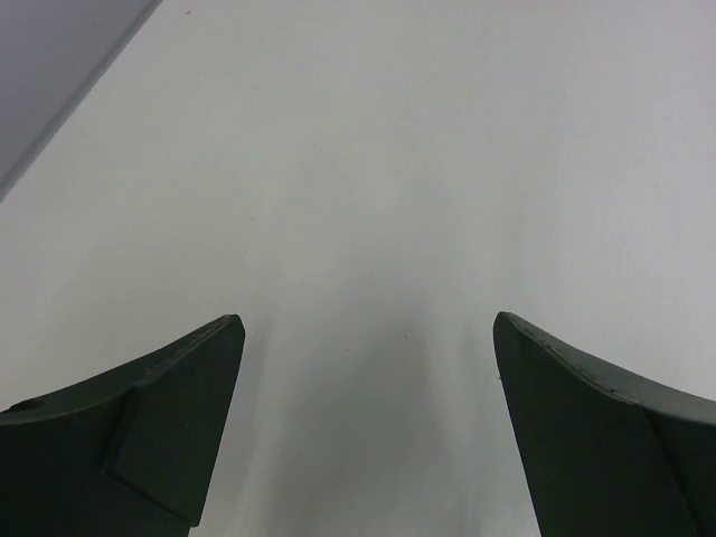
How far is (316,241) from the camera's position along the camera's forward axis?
0.723 ft

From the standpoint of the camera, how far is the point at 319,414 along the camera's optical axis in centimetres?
18.3

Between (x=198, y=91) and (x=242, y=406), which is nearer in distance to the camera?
(x=242, y=406)

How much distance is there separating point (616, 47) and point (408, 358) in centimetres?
25.2

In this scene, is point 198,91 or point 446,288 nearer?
point 446,288

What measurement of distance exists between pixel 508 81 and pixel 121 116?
0.778ft

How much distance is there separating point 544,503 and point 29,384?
208 mm

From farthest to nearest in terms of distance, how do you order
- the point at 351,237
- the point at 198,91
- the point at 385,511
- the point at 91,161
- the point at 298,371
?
1. the point at 198,91
2. the point at 91,161
3. the point at 351,237
4. the point at 298,371
5. the point at 385,511

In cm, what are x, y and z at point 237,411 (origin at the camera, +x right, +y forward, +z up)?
(-5.3, 18.4, -6.0)

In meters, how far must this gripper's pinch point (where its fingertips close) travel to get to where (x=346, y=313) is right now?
0.055

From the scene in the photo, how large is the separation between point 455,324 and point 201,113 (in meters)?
0.193

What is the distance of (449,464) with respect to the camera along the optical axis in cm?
17.4

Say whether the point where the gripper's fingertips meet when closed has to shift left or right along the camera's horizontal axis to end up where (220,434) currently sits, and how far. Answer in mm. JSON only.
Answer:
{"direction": "left", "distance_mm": 43}

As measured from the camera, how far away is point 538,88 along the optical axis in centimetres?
26.7

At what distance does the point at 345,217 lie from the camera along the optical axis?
22.7 centimetres

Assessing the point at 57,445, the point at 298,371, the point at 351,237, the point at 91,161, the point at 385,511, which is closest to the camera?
the point at 57,445

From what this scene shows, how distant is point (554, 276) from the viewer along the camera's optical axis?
210mm

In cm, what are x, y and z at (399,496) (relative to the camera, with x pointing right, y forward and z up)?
(1.4, 16.9, -8.8)

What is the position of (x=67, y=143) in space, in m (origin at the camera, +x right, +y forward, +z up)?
(-0.171, 0.250, 0.073)

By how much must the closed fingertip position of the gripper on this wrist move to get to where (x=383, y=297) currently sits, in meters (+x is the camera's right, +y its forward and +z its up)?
(0.008, 0.057, 0.006)

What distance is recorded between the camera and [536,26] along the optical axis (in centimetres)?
29.3

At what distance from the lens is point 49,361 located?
0.634 ft

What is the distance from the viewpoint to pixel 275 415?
0.183 meters

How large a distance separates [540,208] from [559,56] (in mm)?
122

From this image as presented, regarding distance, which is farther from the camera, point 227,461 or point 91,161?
point 91,161

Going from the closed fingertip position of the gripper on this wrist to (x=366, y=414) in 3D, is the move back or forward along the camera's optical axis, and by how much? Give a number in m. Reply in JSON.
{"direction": "forward", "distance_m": 0.034}

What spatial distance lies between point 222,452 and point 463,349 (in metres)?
0.111
